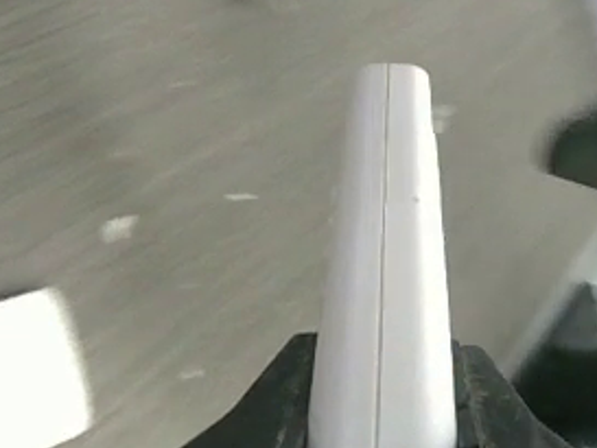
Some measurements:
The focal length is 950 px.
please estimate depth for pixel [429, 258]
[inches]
about 5.0 inches
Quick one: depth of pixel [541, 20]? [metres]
about 0.652 metres
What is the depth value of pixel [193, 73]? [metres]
about 0.384 metres
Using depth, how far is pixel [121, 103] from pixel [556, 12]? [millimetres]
about 425 millimetres
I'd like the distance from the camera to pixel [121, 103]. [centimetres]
about 35.5 centimetres
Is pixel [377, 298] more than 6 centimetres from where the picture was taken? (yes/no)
yes
